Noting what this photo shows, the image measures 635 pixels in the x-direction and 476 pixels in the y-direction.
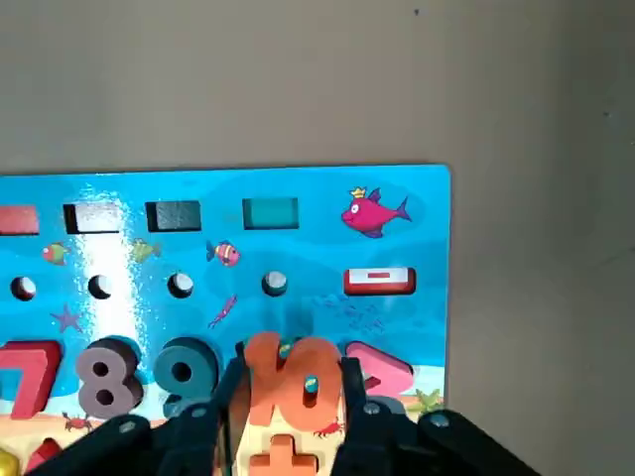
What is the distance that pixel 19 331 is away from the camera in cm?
19.0

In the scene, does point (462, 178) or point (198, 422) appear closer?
point (198, 422)

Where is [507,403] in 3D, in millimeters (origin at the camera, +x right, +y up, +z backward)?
(97, -84, -196)

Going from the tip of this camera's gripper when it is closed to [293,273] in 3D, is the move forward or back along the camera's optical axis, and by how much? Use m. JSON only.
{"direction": "forward", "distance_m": 0.027}

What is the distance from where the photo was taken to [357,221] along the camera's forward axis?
0.18 metres

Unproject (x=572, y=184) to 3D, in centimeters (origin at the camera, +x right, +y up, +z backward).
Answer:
(11.8, 2.5, -17.6)

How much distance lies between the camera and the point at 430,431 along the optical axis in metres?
0.10

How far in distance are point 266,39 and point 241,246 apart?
9.4 cm

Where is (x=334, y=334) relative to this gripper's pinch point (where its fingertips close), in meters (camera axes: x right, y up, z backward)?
(0.016, 0.008, -0.032)

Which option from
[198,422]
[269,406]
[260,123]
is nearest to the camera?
[198,422]

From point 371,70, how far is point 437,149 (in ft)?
0.15

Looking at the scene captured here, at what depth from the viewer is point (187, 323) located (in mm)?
188

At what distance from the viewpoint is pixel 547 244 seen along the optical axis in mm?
181

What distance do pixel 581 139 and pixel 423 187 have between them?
7.5 centimetres

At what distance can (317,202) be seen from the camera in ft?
0.58

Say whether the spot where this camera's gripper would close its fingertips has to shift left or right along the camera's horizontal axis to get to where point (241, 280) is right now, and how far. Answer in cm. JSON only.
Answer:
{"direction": "left", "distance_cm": 2.8}

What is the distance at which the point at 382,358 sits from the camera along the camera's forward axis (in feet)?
0.60

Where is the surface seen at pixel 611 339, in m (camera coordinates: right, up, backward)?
(0.145, -0.049, -0.188)

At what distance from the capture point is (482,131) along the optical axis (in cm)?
17.3

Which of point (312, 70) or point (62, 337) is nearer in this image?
point (312, 70)

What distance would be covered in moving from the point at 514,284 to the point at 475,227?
34 millimetres

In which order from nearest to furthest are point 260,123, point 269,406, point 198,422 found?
point 198,422 → point 269,406 → point 260,123

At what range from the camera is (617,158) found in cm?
17.4

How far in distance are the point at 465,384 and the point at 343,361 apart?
0.09 metres

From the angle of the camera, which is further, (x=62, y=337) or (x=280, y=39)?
(x=62, y=337)

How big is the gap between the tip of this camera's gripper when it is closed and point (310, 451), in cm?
6.8

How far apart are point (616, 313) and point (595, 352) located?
0.02 m
